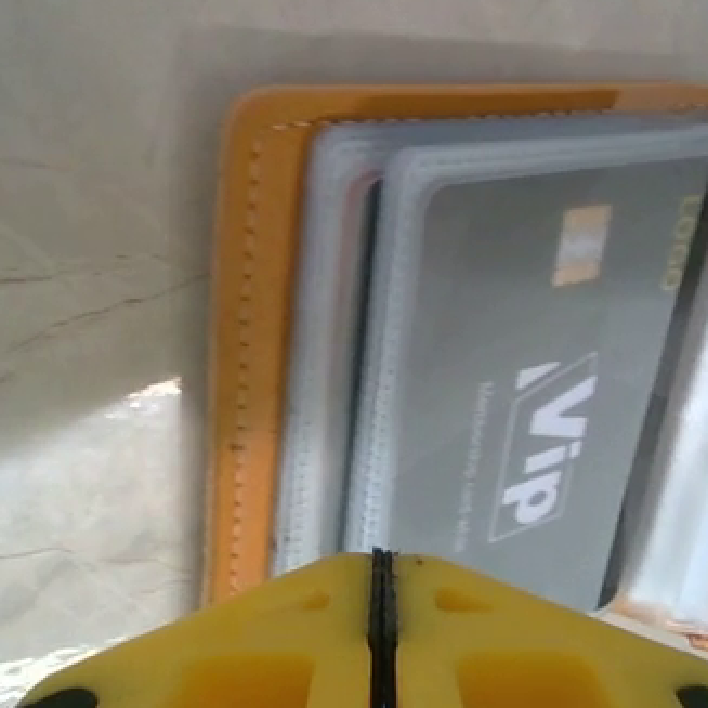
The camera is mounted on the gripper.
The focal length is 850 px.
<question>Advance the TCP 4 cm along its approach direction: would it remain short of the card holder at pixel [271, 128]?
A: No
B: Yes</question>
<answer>A</answer>
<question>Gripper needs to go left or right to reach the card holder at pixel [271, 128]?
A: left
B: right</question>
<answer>A</answer>
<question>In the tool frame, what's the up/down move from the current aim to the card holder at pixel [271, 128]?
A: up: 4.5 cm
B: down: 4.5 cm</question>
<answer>A</answer>
